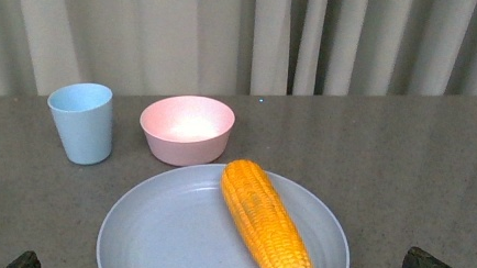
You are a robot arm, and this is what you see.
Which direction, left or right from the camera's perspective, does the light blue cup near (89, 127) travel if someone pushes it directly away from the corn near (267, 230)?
left

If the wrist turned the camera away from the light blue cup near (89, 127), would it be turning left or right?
right

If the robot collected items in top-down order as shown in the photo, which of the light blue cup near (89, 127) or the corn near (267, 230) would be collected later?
the corn

